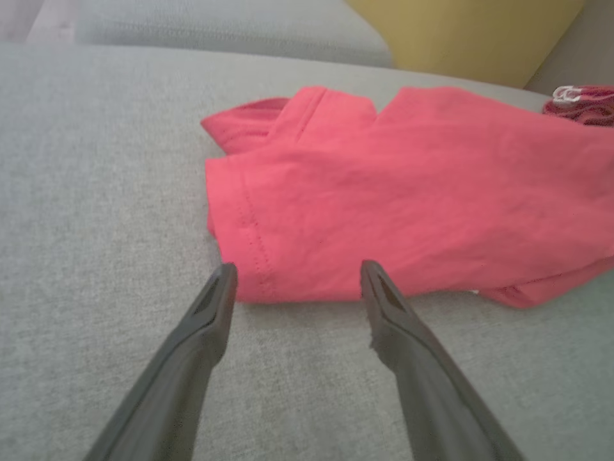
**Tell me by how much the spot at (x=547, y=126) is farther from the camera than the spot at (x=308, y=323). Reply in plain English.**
The extra depth of the spot at (x=547, y=126) over the spot at (x=308, y=323) is 5.8 cm.

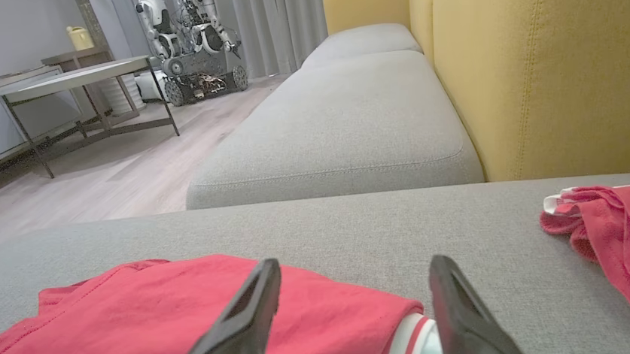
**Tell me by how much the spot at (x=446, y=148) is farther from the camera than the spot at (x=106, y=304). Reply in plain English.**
The extra depth of the spot at (x=446, y=148) over the spot at (x=106, y=304) is 39.0 cm.

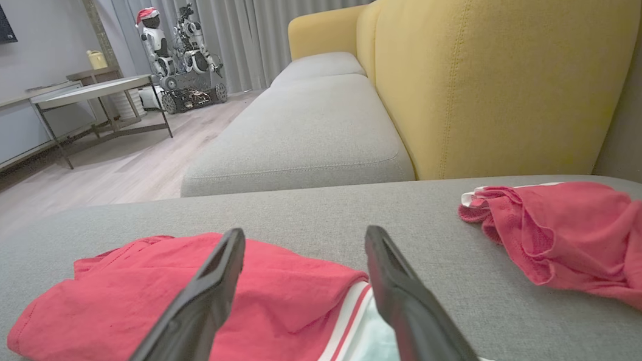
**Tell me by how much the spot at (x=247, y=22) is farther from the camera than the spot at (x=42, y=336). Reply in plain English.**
The extra depth of the spot at (x=247, y=22) over the spot at (x=42, y=336) is 333.1 cm.

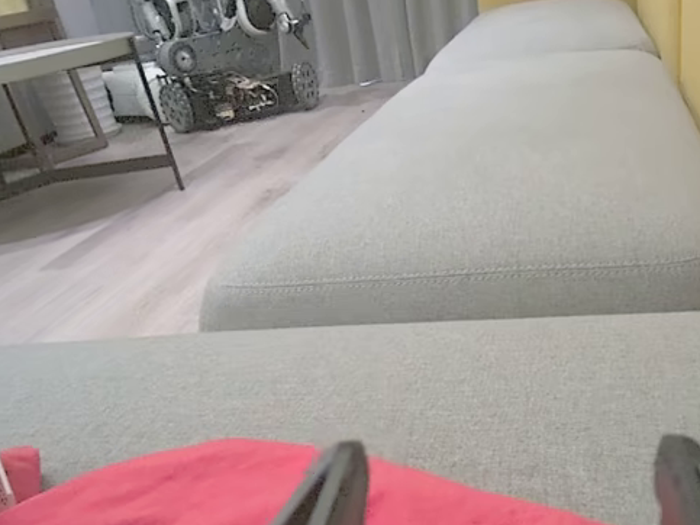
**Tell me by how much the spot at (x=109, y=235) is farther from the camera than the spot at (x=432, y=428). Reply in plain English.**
The extra depth of the spot at (x=109, y=235) over the spot at (x=432, y=428) is 189.0 cm.

